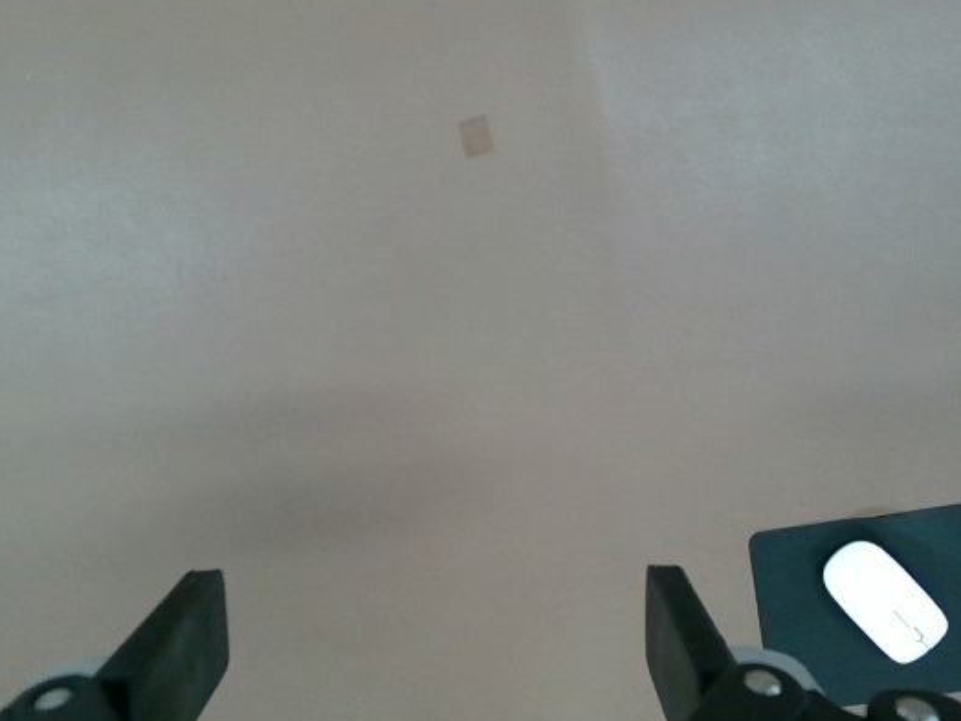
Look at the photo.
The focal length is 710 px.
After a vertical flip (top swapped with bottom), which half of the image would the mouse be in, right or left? right
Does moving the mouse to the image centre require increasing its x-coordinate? no
